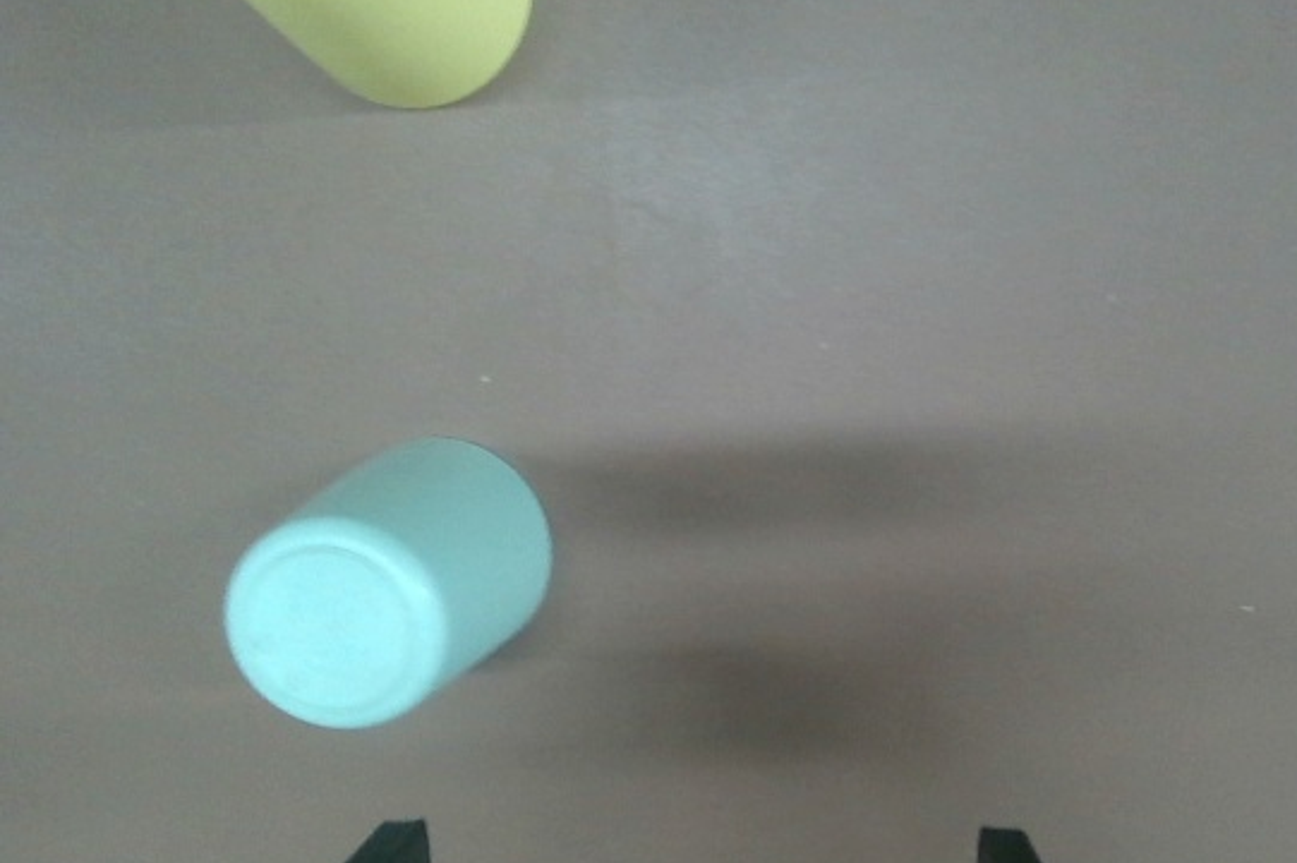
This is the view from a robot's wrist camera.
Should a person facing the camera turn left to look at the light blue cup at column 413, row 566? No
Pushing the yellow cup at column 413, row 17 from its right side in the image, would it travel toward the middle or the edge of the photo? The edge
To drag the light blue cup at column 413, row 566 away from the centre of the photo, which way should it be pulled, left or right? Left
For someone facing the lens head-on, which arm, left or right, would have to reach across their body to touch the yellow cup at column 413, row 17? Left
